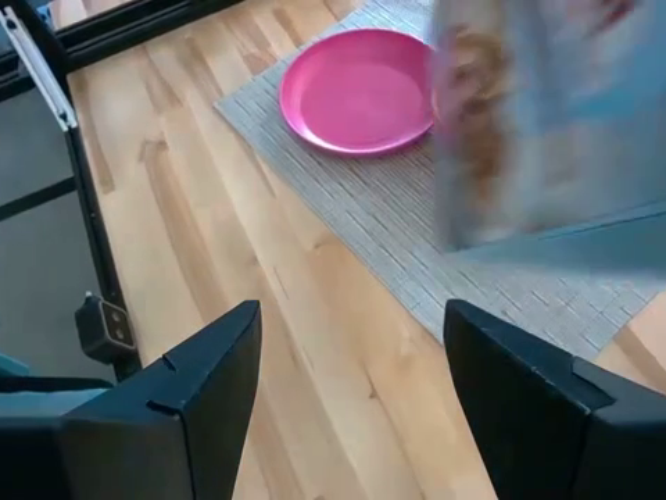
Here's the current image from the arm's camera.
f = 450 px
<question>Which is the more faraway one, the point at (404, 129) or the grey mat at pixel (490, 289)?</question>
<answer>The point at (404, 129) is more distant.</answer>
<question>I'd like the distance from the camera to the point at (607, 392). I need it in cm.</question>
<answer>The camera is 6.6 centimetres from the point at (607, 392).</answer>
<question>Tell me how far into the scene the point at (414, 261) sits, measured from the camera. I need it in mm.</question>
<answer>441 millimetres.</answer>
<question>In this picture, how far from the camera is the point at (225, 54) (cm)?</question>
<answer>I'd say 60.2 centimetres.</answer>
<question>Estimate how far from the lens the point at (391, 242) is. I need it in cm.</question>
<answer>It's 45.3 centimetres away.</answer>
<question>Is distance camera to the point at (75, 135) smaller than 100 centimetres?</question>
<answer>Yes.</answer>
